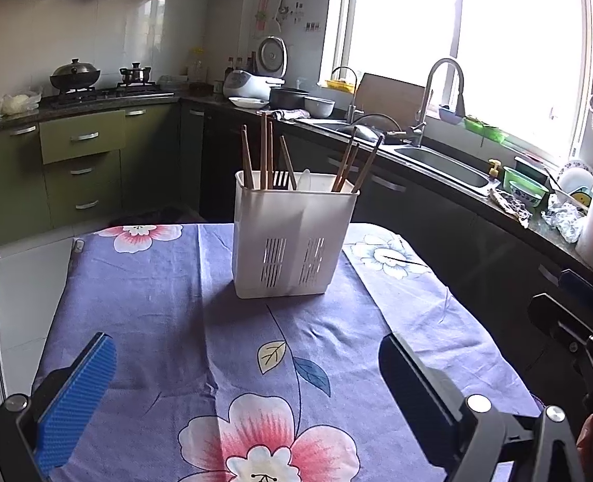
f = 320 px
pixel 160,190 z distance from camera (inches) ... 74.9
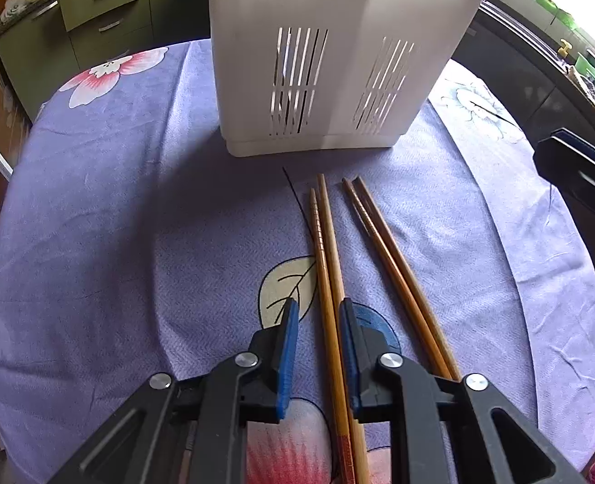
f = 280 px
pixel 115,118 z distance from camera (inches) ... 7.5
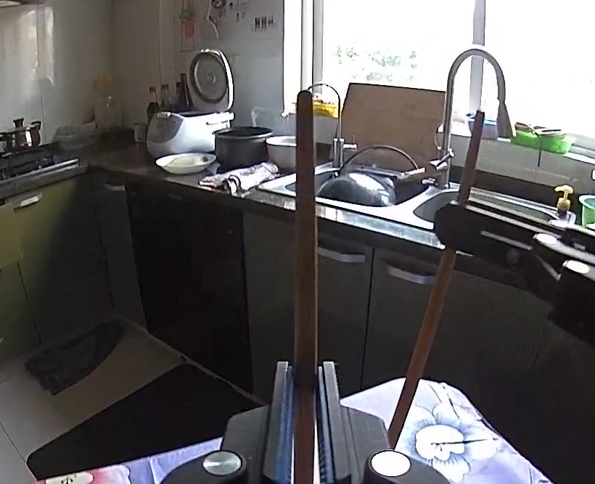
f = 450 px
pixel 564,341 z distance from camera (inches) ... 29.5
